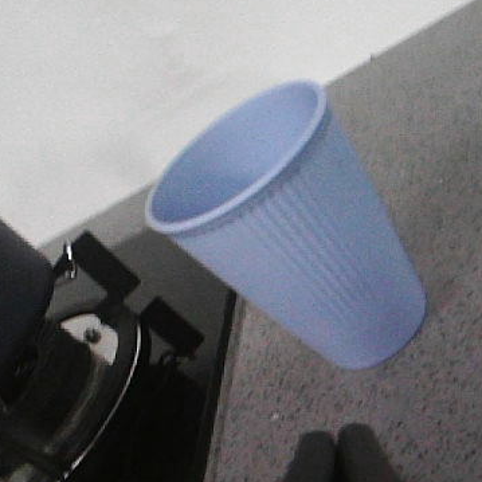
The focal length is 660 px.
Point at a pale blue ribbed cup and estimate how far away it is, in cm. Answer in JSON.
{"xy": [270, 199], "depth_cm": 21.9}
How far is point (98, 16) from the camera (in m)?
0.512
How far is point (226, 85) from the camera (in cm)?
54.8
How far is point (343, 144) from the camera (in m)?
0.239
